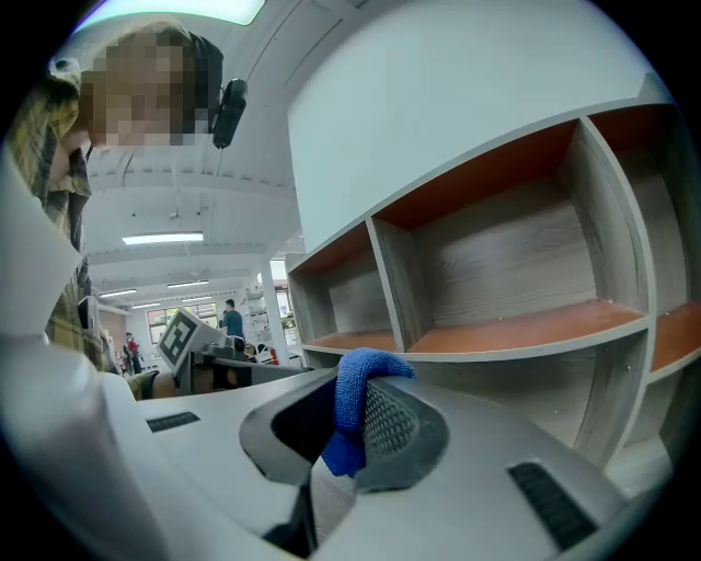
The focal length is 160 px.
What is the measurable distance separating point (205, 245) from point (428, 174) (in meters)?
3.975

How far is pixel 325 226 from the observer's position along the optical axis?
20.82 inches

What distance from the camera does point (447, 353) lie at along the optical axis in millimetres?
172

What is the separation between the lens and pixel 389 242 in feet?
0.818

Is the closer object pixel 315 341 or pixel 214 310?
pixel 315 341

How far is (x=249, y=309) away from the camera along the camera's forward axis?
3.774m

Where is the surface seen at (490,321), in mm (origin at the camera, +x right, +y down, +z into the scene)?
(239, 65, 228)

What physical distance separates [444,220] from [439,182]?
0.121 metres

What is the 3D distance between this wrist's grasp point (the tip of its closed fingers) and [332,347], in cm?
24.6

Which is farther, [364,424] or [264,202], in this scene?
[264,202]

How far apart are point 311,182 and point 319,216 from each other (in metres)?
0.164

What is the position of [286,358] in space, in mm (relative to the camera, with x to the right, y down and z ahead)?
(-1461, 1754, 3497)

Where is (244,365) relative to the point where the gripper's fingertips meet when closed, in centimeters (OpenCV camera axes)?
(-9.4, 2.6, 2.8)

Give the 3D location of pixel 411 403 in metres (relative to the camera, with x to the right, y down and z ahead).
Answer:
(0.028, 0.054, 0.062)

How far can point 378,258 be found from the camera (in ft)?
0.753

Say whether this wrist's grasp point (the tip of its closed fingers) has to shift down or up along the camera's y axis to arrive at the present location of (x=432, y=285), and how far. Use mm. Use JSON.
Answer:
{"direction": "up", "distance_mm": 48}

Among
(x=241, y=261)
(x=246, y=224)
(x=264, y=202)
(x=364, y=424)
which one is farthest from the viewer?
(x=241, y=261)

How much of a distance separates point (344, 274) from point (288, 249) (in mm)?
3538

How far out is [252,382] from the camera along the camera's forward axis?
12.9 cm

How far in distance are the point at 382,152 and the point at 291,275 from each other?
0.412 metres

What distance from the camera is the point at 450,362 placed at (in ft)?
0.540

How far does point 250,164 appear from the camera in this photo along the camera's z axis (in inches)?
60.01

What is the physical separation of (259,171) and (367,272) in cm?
217.8

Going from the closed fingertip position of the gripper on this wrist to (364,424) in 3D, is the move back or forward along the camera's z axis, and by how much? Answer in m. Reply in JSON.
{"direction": "back", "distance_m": 0.022}

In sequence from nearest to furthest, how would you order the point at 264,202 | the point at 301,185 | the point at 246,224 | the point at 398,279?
the point at 398,279 → the point at 301,185 → the point at 264,202 → the point at 246,224

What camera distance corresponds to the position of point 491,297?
22.9 centimetres

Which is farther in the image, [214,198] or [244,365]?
[214,198]
